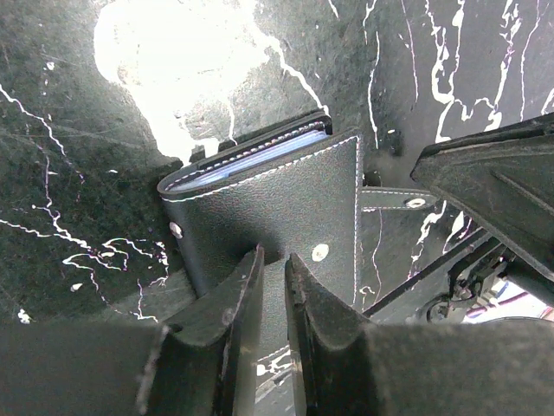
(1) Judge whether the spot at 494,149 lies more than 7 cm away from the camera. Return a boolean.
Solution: True
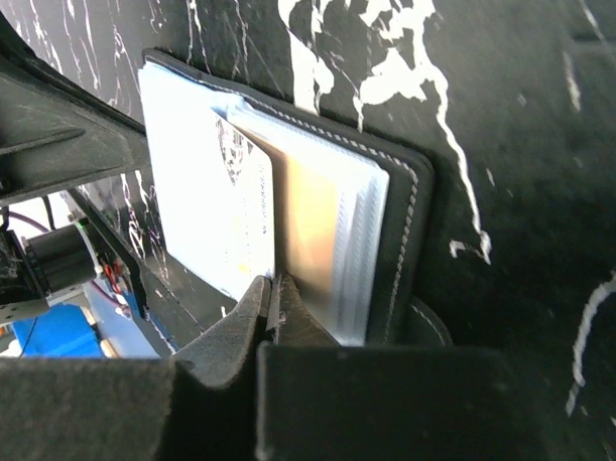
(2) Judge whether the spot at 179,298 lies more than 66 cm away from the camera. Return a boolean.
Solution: False
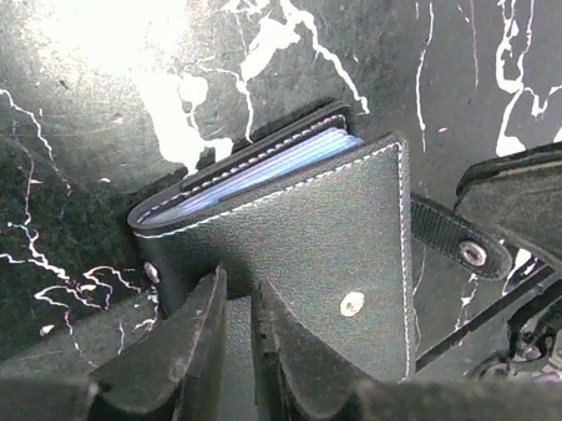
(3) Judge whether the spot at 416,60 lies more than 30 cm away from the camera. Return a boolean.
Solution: False
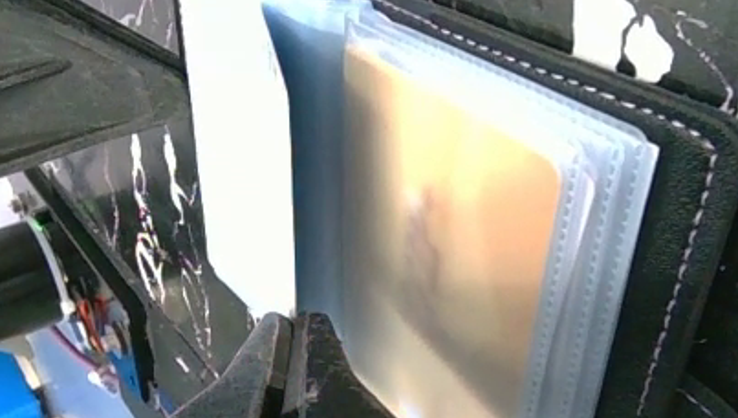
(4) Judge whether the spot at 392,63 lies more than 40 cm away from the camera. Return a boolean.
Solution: False
